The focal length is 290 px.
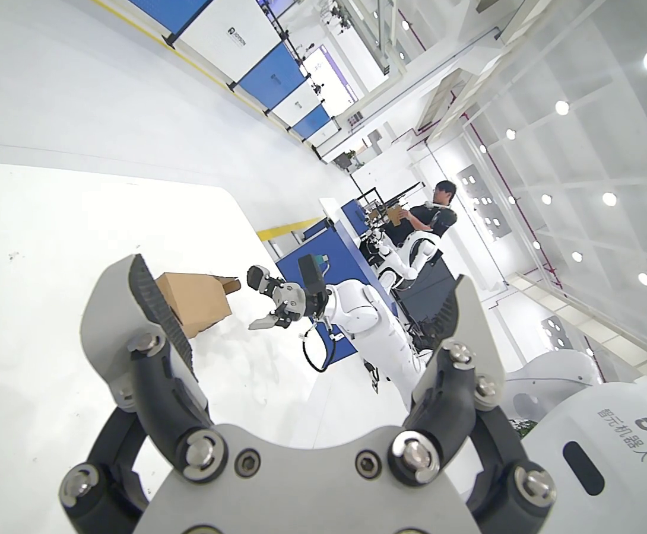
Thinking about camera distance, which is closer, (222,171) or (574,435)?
(574,435)

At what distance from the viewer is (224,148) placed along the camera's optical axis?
2792mm

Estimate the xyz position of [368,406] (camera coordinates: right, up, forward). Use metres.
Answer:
(0.420, -1.309, 2.668)

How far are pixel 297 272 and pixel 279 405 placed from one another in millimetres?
890

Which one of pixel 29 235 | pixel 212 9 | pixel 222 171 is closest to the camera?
pixel 29 235

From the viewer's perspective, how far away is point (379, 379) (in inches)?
128.49

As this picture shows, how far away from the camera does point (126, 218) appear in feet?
1.515

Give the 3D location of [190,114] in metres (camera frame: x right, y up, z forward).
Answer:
(-1.236, 1.423, 2.519)

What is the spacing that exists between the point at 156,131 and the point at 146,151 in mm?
311

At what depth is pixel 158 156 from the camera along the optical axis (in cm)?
177.3

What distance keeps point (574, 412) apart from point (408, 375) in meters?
0.288

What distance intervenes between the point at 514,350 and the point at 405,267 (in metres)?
5.499

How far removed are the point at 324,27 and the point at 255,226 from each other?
5.373 meters

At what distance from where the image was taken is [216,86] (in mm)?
3643

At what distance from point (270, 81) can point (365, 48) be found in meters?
2.682

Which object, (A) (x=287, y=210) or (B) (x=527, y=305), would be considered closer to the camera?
(A) (x=287, y=210)

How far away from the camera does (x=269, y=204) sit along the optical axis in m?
3.101

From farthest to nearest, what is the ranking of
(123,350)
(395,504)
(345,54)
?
(345,54), (123,350), (395,504)

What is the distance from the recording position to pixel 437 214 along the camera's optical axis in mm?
2565

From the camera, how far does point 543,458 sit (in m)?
0.339

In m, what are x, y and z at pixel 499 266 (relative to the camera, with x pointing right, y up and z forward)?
(4.041, 0.010, 6.648)

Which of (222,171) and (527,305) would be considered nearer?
(222,171)

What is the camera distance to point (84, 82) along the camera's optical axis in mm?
1483
